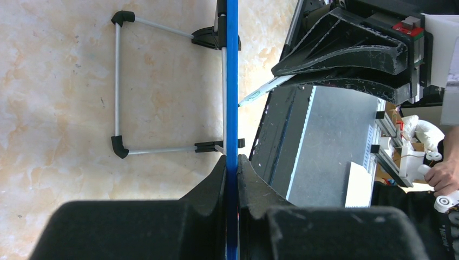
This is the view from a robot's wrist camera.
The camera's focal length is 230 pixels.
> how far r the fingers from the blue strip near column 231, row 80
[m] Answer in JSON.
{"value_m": 0.055}
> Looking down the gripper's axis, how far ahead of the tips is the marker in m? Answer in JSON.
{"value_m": 0.120}
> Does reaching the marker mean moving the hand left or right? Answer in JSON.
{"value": "right"}
